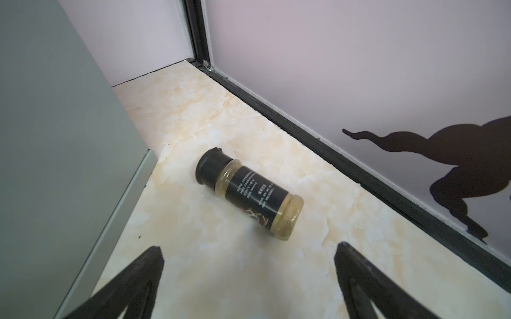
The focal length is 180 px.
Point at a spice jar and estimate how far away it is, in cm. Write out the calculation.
Location: (249, 190)
Opposite edges: (198, 163), (296, 222)
Size in the image = √((296 - 198)² + (222 - 163)²) = 114 px
Real size ≈ 10.5 cm
Distance from the camera = focal length · real size / size in the image = 180 · 10.5 / 114 = 16.6 cm
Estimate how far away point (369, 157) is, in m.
0.26
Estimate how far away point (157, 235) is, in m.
0.17
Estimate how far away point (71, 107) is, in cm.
12.4
